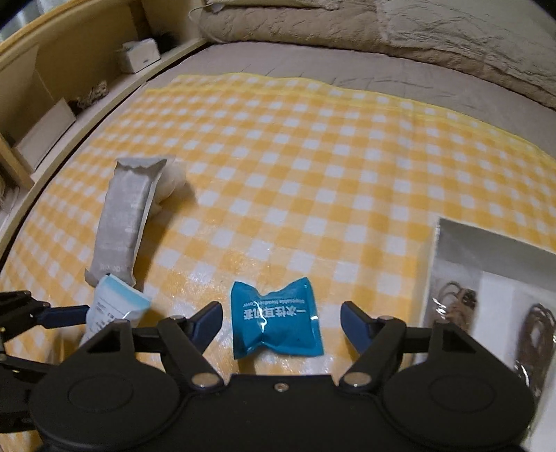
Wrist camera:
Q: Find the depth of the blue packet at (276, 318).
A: 17.9 cm
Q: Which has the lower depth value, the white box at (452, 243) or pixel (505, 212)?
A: The white box at (452, 243)
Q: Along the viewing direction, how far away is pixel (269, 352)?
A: 17.9 cm
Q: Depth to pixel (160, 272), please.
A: 21.9 cm
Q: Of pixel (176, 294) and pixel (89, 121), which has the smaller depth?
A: Pixel (176, 294)
